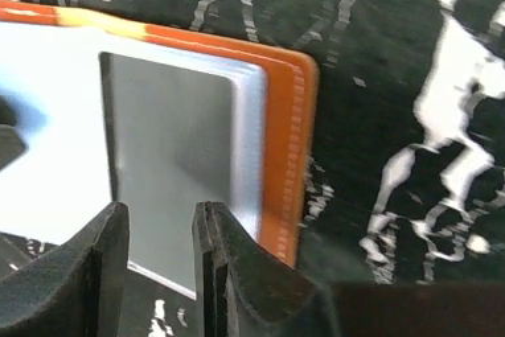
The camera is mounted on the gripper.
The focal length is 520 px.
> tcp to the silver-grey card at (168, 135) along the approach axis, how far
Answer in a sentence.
Along the gripper's pointing direction, the silver-grey card at (168, 135) lies ahead of the fingertips by 1.2 inches.
